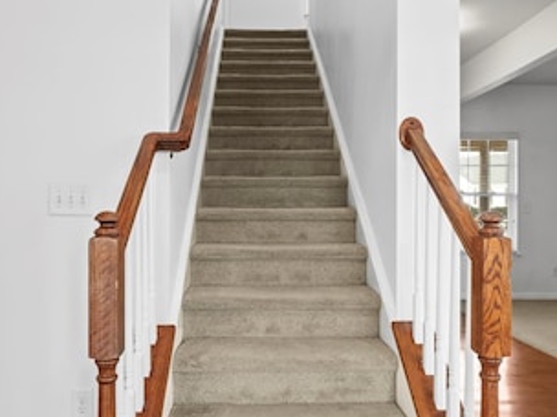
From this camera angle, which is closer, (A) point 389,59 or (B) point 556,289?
(A) point 389,59

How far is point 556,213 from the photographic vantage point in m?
7.60

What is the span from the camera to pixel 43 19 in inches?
92.7

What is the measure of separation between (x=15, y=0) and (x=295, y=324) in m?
1.77

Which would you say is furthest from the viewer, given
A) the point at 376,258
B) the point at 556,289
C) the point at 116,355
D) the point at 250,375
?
the point at 556,289

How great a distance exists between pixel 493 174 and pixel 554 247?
120 centimetres

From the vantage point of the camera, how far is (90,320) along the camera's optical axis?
1540 millimetres

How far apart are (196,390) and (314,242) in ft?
3.77

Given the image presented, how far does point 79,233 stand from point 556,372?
3.45 metres

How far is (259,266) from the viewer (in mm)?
2873

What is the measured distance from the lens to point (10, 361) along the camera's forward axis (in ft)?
7.56

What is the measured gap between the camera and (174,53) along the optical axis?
104 inches

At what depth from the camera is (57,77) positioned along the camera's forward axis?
2.35 metres

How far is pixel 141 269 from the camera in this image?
1966 millimetres

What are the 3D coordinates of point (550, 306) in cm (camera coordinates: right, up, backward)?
(318, -115, -691)

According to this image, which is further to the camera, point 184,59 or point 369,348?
point 184,59

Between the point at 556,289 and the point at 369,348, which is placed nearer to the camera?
the point at 369,348

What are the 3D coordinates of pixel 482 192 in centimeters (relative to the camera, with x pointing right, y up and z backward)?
(263, 19, -765)

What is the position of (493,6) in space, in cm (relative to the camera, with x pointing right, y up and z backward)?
(171, 161, -477)

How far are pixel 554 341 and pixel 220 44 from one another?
3.85 m

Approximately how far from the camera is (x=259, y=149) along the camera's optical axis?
154 inches

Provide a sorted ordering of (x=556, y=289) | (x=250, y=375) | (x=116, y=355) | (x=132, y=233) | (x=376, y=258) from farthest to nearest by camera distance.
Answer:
(x=556, y=289)
(x=376, y=258)
(x=250, y=375)
(x=132, y=233)
(x=116, y=355)

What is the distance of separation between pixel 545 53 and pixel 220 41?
2.66 m
